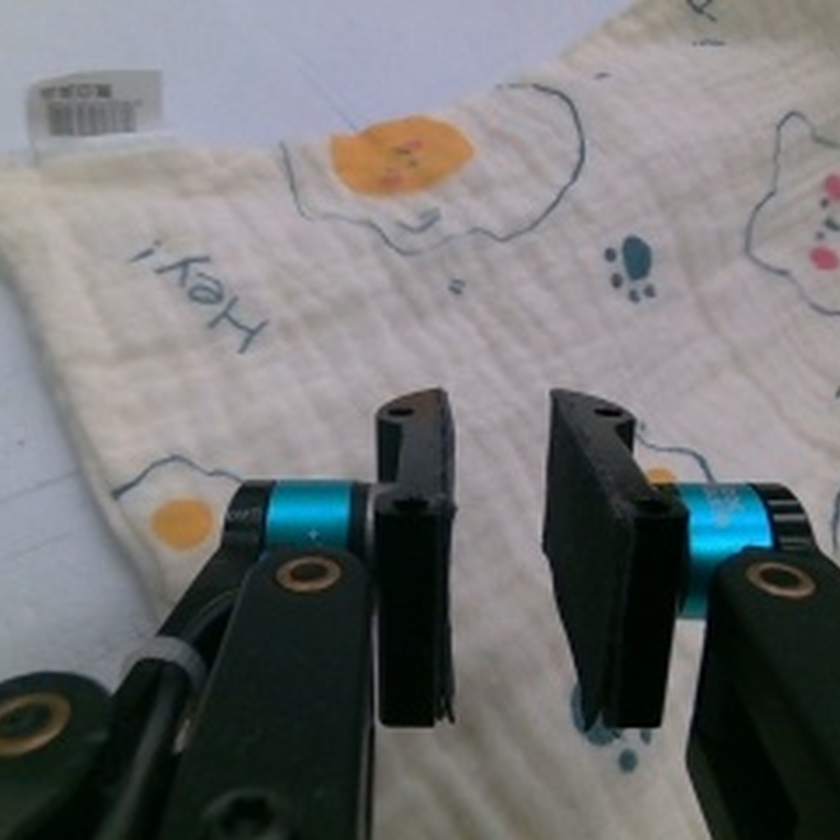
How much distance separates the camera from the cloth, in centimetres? 21.1 cm or so.
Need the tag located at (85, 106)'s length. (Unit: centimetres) Looks like 3.1 cm.
